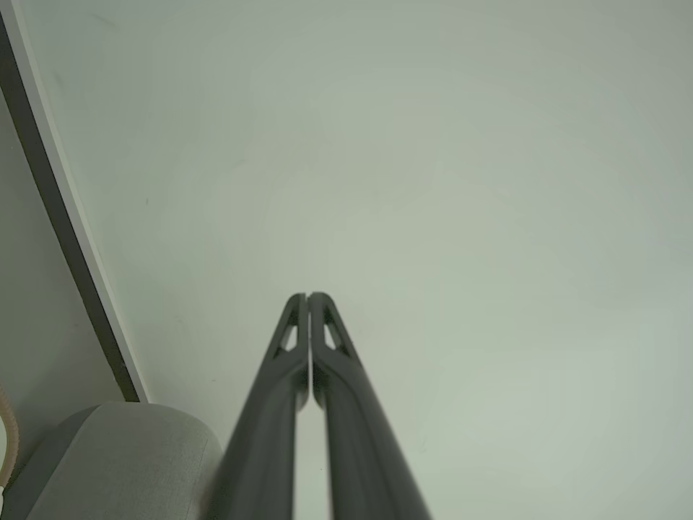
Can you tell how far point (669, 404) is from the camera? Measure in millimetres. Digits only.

963

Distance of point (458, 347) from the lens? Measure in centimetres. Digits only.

84.3

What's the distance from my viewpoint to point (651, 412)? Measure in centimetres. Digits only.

98.1

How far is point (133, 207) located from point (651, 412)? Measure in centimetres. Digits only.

135.3

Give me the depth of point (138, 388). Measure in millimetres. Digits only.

844

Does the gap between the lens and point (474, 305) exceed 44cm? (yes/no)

Yes.

